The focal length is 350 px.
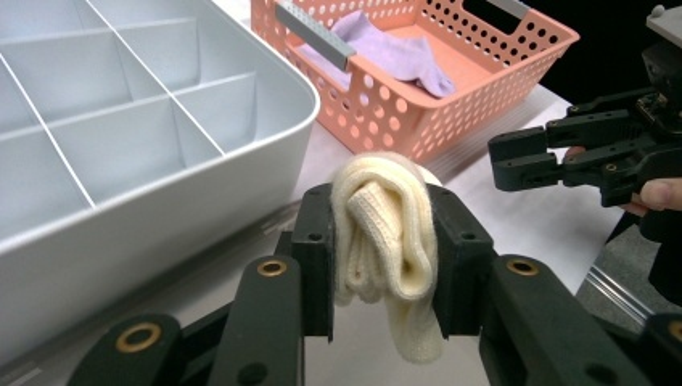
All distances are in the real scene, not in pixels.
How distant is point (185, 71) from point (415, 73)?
232mm

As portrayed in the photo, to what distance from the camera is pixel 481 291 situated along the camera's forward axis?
7.3cm

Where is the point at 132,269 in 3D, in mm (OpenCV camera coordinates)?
(-98, 36, 163)

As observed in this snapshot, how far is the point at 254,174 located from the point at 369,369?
0.119 meters

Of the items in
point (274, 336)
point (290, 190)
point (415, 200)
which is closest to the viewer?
point (274, 336)

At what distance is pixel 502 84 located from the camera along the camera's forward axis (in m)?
0.297

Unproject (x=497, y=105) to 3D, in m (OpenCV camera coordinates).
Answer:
(0.153, -0.087, 0.342)

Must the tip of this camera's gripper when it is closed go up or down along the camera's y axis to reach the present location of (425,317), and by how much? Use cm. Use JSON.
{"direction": "down", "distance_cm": 2.3}

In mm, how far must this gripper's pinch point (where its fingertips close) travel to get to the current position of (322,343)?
106

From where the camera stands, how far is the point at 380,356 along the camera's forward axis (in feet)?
0.624

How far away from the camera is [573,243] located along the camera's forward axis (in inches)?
11.08

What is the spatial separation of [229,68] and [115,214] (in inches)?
6.49

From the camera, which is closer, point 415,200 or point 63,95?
point 415,200

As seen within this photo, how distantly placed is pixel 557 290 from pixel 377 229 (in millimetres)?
37

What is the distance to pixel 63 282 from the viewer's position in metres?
0.136

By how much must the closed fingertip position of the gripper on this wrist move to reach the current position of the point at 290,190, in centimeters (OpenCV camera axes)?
(-4.2, -0.9, 11.0)

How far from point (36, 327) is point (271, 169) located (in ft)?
0.394

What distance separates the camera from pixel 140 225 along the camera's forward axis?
14.4 cm

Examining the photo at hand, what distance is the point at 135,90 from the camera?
0.249 meters

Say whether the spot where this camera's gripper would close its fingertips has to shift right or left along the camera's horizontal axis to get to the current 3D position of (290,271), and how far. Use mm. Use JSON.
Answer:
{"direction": "left", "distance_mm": 20}

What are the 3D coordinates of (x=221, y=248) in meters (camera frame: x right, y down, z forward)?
(-0.071, 0.032, 0.205)

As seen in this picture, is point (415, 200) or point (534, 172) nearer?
point (415, 200)

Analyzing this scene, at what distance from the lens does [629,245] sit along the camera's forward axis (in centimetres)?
123.6

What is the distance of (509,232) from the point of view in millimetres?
274

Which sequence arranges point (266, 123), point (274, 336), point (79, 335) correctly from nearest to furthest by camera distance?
1. point (274, 336)
2. point (79, 335)
3. point (266, 123)

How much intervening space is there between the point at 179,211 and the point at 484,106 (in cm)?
27.2

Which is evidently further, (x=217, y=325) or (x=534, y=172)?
(x=534, y=172)
